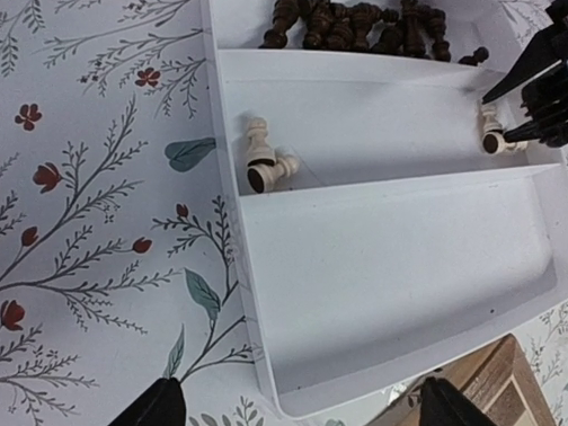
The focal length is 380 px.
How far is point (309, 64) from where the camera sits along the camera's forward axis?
0.710 ft

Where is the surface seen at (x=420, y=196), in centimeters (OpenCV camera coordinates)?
(8.9, -1.0, 23.9)

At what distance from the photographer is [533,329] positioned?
24.9 cm

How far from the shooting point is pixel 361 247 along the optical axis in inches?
8.61

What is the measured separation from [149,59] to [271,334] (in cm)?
17.2

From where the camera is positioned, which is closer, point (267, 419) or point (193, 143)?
point (267, 419)

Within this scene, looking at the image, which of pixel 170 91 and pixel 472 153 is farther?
pixel 472 153

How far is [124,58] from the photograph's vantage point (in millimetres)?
204

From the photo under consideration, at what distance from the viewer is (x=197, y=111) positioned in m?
0.21

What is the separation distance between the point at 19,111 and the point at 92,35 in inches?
2.55

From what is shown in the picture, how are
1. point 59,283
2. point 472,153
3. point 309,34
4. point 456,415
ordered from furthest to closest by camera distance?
point 472,153, point 309,34, point 59,283, point 456,415

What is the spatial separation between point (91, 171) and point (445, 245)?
0.22m

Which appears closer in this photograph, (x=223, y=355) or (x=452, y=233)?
(x=223, y=355)

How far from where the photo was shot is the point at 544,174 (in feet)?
0.89

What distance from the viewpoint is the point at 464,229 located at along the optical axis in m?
0.24

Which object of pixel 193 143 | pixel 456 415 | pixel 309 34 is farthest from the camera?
pixel 309 34

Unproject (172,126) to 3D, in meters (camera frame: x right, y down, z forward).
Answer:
(-0.062, -0.048, 0.204)

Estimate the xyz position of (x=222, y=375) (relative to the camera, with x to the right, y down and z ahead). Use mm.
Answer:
(-32, 83, 182)

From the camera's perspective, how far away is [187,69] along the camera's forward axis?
214mm

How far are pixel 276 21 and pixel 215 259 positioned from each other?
15.1cm

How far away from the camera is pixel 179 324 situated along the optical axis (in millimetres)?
183

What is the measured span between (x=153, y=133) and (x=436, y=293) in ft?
0.64

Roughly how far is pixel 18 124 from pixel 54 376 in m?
0.14
